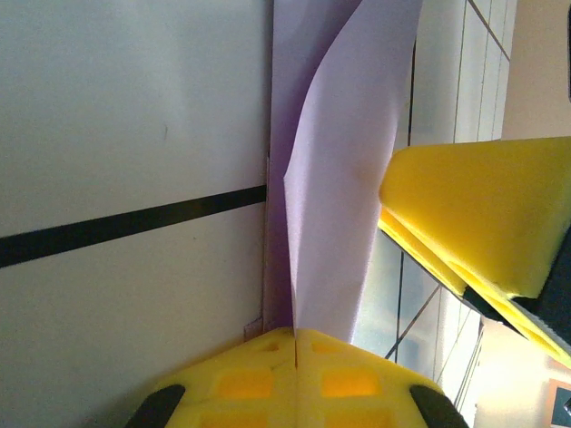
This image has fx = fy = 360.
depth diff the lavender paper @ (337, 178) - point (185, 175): 3.4 centimetres.
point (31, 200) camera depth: 4.9 centimetres.
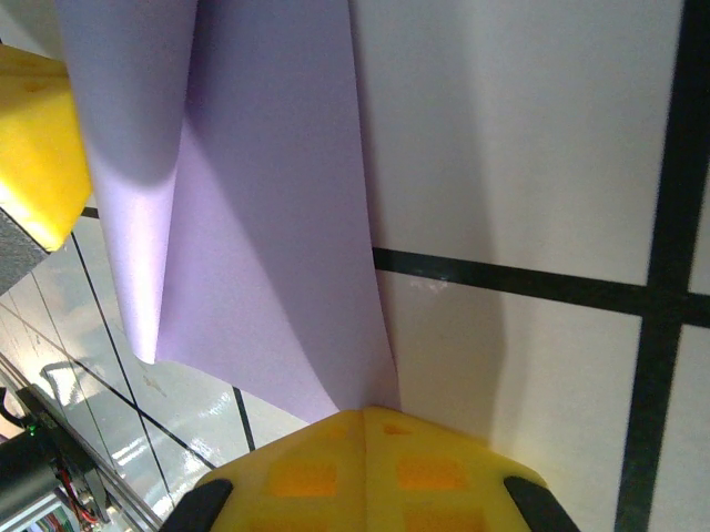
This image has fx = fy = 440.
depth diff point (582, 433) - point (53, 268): -15.5 centimetres.
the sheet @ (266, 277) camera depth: 9.6 centimetres.
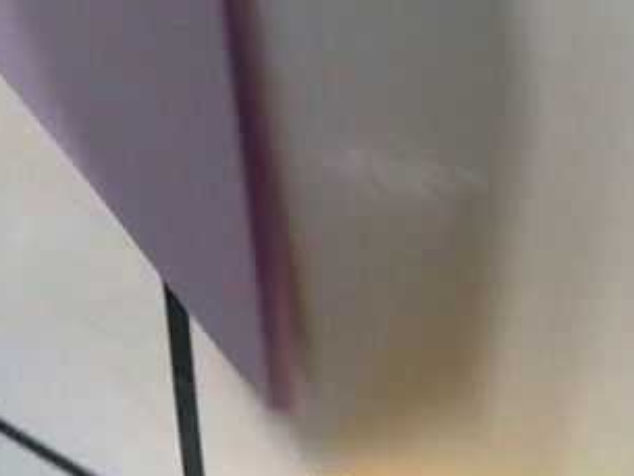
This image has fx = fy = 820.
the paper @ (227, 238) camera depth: 8.8 centimetres.
